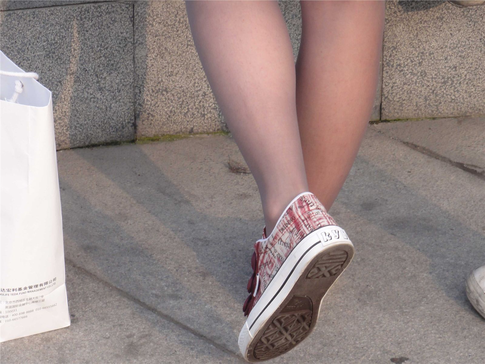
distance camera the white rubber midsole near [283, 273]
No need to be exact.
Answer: 129 cm
